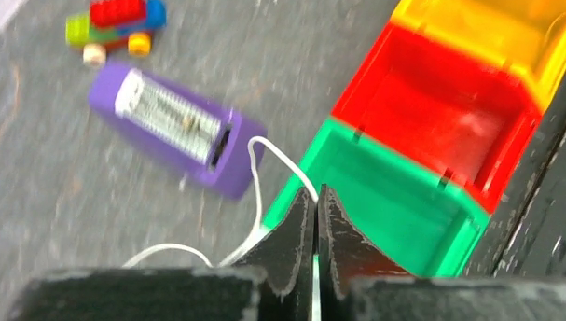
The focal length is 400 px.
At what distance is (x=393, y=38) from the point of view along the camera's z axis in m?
0.40

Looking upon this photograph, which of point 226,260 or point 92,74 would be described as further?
point 92,74

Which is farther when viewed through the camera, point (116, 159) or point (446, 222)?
point (116, 159)

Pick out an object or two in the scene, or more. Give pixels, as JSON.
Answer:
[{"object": "white cable", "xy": [286, 165]}]

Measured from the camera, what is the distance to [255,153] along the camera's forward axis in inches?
18.19

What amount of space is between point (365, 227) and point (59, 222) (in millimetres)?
374

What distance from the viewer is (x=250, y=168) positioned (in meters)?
0.46

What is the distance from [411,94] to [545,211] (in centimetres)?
18.6

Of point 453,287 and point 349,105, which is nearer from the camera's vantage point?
point 453,287

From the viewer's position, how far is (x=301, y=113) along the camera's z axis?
0.48m

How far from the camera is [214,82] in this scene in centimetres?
51.7

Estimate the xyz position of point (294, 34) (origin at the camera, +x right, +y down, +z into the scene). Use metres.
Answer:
(0.015, -0.161, 0.506)

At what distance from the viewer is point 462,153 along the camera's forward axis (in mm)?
420

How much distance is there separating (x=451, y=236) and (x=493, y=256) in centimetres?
5.8

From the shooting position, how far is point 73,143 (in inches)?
21.47

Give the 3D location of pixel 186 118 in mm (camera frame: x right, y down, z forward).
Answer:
(-85, -39, 370)

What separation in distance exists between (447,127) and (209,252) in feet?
0.99

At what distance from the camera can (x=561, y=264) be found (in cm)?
37.4
